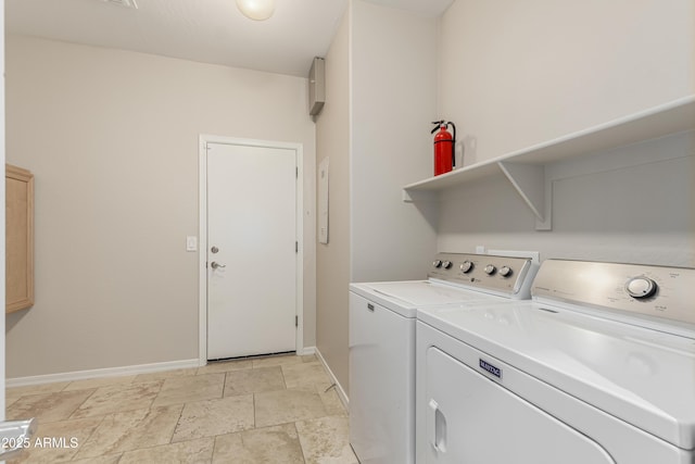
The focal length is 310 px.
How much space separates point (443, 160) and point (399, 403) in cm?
131

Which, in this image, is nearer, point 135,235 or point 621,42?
point 621,42

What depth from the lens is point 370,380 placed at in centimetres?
136

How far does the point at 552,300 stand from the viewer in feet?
3.61

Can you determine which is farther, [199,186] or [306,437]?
[199,186]

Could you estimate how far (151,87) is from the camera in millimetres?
2633

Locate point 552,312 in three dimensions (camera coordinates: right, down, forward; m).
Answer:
(0.70, 0.27, 1.04)

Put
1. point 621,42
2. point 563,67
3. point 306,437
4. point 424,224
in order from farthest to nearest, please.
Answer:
point 424,224
point 306,437
point 563,67
point 621,42

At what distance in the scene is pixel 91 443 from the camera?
169 centimetres

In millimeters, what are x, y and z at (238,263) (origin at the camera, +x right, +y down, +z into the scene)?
(-1013, 292, 2842)

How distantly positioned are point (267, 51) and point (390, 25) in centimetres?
113

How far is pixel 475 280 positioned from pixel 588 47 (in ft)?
3.42

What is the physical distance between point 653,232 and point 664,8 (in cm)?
71

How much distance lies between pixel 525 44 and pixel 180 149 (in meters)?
2.63

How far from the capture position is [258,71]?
2.89m

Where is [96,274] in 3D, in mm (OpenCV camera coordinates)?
(-2065, 348, 2514)

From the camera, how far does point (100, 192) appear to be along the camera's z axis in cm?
252

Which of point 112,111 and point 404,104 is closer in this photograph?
point 404,104

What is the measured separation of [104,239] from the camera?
8.31ft

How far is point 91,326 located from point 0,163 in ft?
8.73

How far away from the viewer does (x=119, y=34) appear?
7.76 ft

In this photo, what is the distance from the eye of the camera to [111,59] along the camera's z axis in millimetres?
2545

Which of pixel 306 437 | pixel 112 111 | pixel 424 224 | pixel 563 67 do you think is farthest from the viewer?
pixel 112 111
